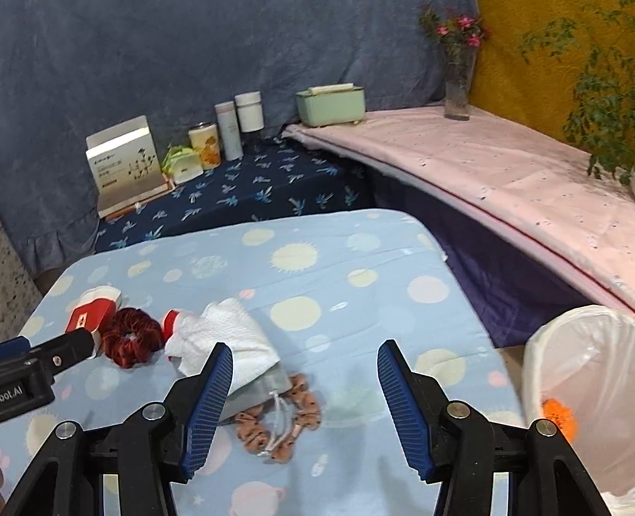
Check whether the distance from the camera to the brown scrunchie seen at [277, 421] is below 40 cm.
Yep.

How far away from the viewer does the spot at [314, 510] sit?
I'd say 17.1 cm.

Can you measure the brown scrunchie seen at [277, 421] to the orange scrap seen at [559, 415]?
Estimated: 37.6 cm.

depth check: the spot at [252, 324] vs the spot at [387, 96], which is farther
I think the spot at [387, 96].

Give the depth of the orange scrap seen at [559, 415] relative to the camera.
Close to 29.4 cm.

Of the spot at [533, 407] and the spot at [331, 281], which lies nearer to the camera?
Pretty sure it's the spot at [533, 407].

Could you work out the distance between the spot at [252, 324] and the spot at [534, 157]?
Roughly 74.6 cm.

